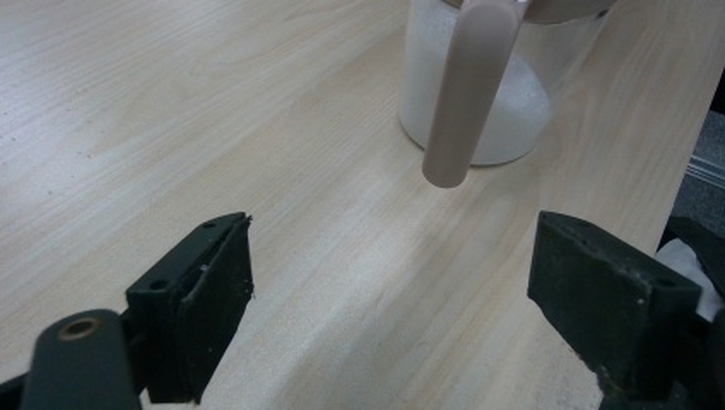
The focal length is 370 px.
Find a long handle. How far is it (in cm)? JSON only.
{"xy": [474, 94], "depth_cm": 12.0}
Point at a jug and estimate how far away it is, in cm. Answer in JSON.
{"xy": [486, 72], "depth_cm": 11.4}
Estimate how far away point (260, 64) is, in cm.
23.8
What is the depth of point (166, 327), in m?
0.06
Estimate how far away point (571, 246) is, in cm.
7.9
